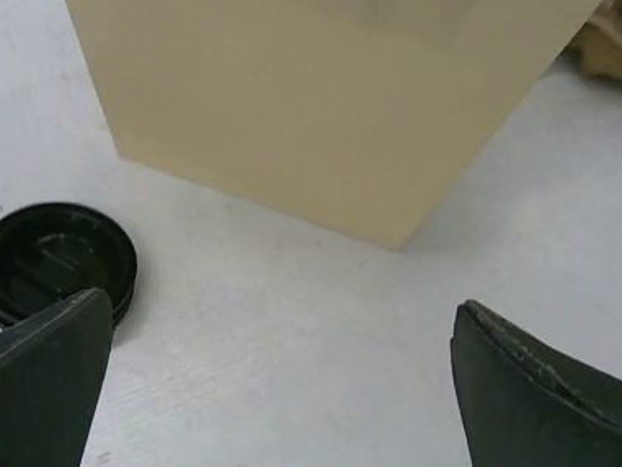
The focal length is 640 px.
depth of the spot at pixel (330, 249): 45.7 centimetres.
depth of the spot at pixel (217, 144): 38.6 centimetres.
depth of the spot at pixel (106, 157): 45.7 centimetres.
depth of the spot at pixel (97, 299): 14.0 centimetres.
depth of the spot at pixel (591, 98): 52.6 centimetres.
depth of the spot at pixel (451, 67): 25.4 centimetres.
